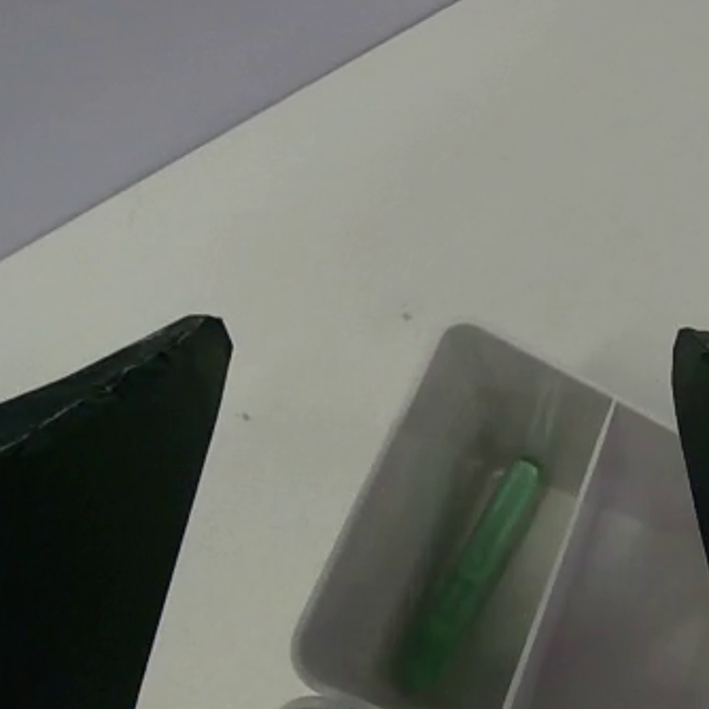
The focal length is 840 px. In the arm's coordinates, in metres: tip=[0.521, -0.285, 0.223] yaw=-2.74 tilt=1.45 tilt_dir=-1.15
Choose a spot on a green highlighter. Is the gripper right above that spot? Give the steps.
Green highlighter: at (451, 606)
Spot straight below the gripper: (510, 573)
Offset right in the image ≈ -0.022 m
Offset up in the image ≈ -0.013 m
Image right, in the arm's axes = (cos(yaw), sin(yaw)) = (cos(-2.74), sin(-2.74)) = (-0.920, -0.391)
Image up, in the arm's axes = (-sin(yaw), cos(yaw)) = (0.391, -0.920)
Move = offset right * image right + offset up * image up = -0.022 * (-0.920, -0.391) + (-0.013) * (0.391, -0.920) = (0.015, 0.021) m
Target = tip + move = (0.521, -0.285) + (0.015, 0.021) = (0.536, -0.264) m
Distance to move = sqrt(0.015^2 + 0.021^2) = 0.026 m
Lined up (within 0.02 m)? 0.026 >= 0.02, so no
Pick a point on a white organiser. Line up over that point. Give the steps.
White organiser: at (593, 654)
Spot straight below the gripper: (510, 573)
Offset right in the image ≈ 0.029 m
Offset up in the image ≈ -0.027 m
Image right, in the arm's axes = (cos(yaw), sin(yaw)) = (cos(-2.74), sin(-2.74)) = (-0.920, -0.391)
Image up, in the arm's axes = (-sin(yaw), cos(yaw)) = (0.391, -0.920)
Move = offset right * image right + offset up * image up = 0.029 * (-0.920, -0.391) + (-0.027) * (0.391, -0.920) = (-0.037, 0.014) m
Target = tip + move = (0.521, -0.285) + (-0.037, 0.014) = (0.484, -0.271) m
Distance to move = sqrt((-0.037)^2 + 0.014^2) = 0.040 m
Lined up to begin with (within 0.02 m)? 0.040 >= 0.02, so no
